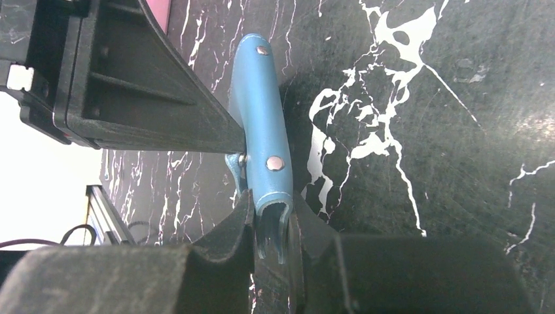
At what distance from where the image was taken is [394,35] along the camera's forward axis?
0.126 metres

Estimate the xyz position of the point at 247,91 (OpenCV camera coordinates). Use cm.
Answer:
(-1.5, -3.3, 13.8)

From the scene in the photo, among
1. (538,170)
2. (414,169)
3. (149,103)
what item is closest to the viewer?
(538,170)

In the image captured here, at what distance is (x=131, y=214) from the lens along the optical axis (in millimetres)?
403

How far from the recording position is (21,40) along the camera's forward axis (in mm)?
103

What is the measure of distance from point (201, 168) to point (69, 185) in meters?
0.544

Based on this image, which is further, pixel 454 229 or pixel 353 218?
pixel 353 218

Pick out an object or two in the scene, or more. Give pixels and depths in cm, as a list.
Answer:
- teal card holder (261, 98): 13.0 cm

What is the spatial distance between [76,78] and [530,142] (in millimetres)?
168

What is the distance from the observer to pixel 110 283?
31 millimetres

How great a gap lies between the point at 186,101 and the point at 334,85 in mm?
78

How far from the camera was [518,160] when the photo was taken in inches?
3.57

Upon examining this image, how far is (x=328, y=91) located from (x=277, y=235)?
0.080 metres

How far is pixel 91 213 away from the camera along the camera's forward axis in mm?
639

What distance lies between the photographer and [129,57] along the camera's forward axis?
0.449 feet

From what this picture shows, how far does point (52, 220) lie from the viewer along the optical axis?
620mm

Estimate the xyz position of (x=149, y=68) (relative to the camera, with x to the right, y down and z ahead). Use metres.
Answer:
(-0.064, -0.046, 0.141)

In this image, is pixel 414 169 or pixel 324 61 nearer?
pixel 414 169
